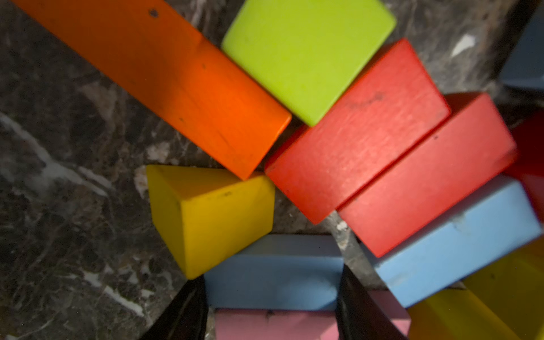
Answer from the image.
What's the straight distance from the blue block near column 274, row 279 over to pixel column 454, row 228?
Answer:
0.074m
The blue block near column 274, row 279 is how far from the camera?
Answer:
0.082m
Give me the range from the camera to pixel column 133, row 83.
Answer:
0.062m
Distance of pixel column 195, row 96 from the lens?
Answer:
0.062m
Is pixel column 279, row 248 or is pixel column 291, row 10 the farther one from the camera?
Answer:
pixel column 279, row 248
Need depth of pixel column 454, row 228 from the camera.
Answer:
0.074m
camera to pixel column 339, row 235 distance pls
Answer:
0.093m
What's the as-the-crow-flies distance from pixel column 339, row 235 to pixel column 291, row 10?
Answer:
0.087m
